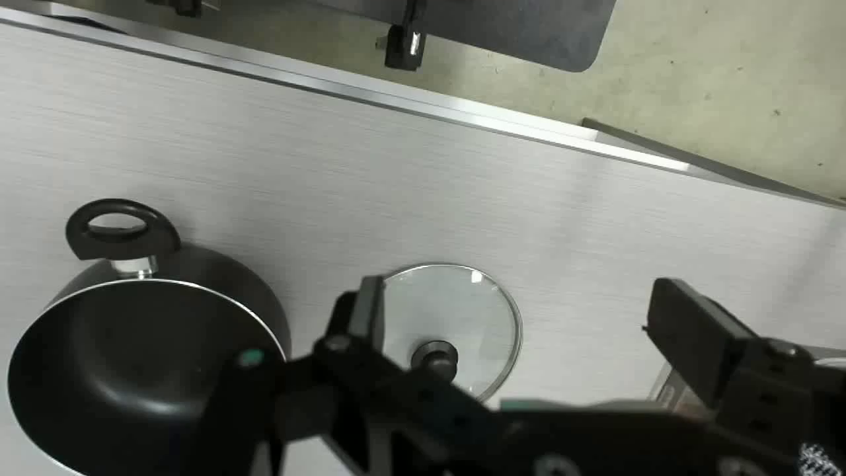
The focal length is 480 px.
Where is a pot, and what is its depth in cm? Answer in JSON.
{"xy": [124, 349], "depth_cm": 53.8}
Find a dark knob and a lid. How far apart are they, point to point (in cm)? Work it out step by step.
Dark knob: pixel (436, 354), depth ~ 59.0 cm
Lid: pixel (451, 306), depth ~ 61.4 cm
Gap in the image plane ~ 5.9 cm
Depth gap = 61.4 - 59.0 = 2.4 cm
Total distance = sqrt(gap in the image plane**2 + depth gap**2) = sqrt(5.9**2 + 2.4**2) = 6.4 cm
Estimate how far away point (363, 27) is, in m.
1.315
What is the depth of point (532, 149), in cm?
55.3
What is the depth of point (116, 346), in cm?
53.2
